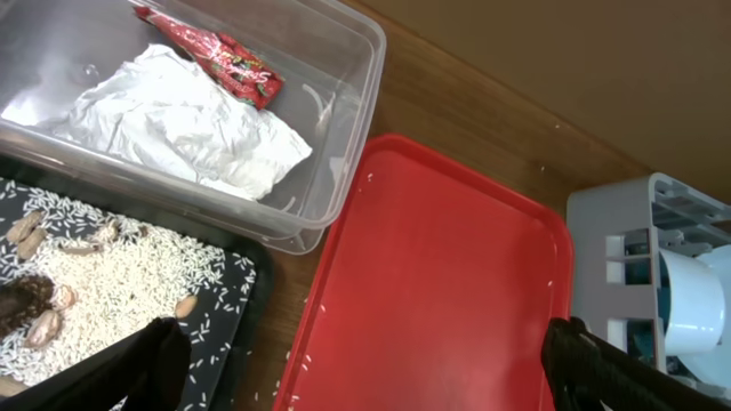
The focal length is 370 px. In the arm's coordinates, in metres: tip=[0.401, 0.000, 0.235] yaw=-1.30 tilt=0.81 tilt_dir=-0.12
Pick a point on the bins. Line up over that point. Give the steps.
Bins: pixel (342, 69)
Where the gripper would land: (260, 319)
Offset right in the image: about 0.056 m
Offset up in the image: about 0.239 m
Image right, in the arm's axes = (cos(yaw), sin(yaw)) = (cos(-1.30), sin(-1.30)) = (0.267, -0.964)
Image up, in the arm's axes = (-sin(yaw), cos(yaw)) = (0.964, 0.267)
Move = offset right * image right + offset up * image up = 0.056 * (0.267, -0.964) + 0.239 * (0.964, 0.267) = (0.245, 0.010) m
New position = tip + move = (0.401, 0.000) + (0.245, 0.010) = (0.646, 0.010) m
Length of the move = sqrt(0.245^2 + 0.010^2) = 0.245 m
Lined up before the move (within 0.02 m)? 0.245 >= 0.02, so no
